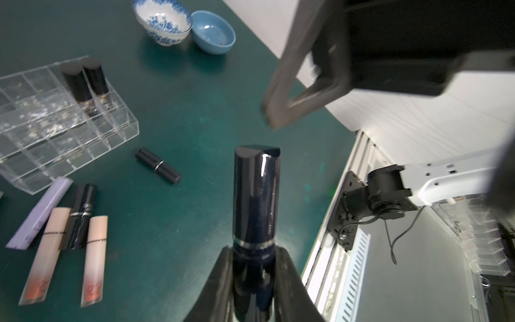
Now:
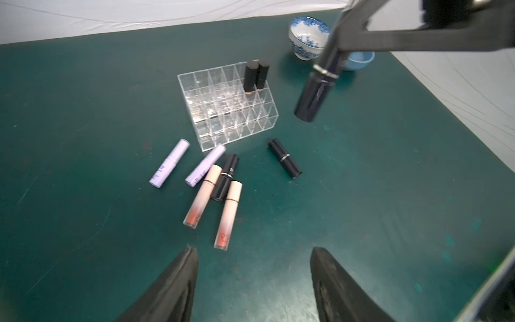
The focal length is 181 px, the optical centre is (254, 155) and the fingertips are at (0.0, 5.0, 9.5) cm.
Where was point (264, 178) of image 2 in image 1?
[139, 196]
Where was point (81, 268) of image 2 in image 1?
out of view
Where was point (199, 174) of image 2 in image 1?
[31, 229]
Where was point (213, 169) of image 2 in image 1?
[56, 215]
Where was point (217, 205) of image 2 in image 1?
[76, 254]
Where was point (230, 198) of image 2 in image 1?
[91, 240]
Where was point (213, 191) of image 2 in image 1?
[62, 242]
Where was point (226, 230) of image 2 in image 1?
[95, 279]
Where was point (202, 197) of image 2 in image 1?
[44, 258]
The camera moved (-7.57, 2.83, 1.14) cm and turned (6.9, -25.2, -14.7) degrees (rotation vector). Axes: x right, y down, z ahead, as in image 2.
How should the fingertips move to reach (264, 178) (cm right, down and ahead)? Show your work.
Same point in image 1: (139, 196)
Lens distortion: small
With the camera's turn undone = (139, 196) rotated by (-6.9, 25.2, 14.7) degrees = (221, 194)
Disparity in x = 221 - 264 = -43 px
Pixels from centre = 221 - 254 = -33 px
Depth = (focal length * move right - pixels from centre * move ahead) / disparity = (181 * (-7.57) - (-33) * 1.14) / (-43) = (-1370.17 - (-37.62)) / (-43) = -1332.55 / (-43) = 31.0 cm
Right of the camera: about 1.7 cm
Down from the camera: about 3.7 cm
From the fingertips = (right, down, depth) - fingertips = (1.7, 3.7, 31.0) - (0.0, 5.0, 9.5) = (1.7, -1.3, 21.5) cm
Would the fingertips close on that exact spot? no
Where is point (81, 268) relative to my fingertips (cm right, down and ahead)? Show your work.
Same point in image 1: out of view, so can't triangulate
Depth: about 21.9 cm
Right of the camera: about -21.1 cm
Down from the camera: about 12.9 cm
From the fingertips = (right, down, depth) - fingertips = (-21.1, 12.9, 21.9) - (0.0, 5.0, 9.5) = (-21.1, 7.9, 12.4) cm
Would the fingertips close on that exact spot? no
